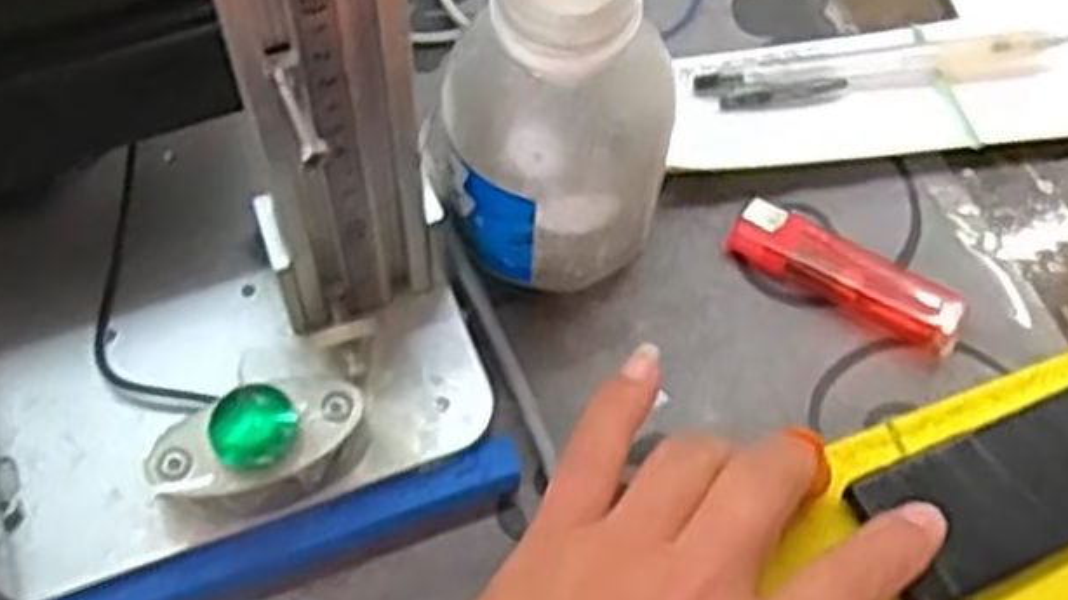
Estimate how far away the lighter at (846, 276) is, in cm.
42.7
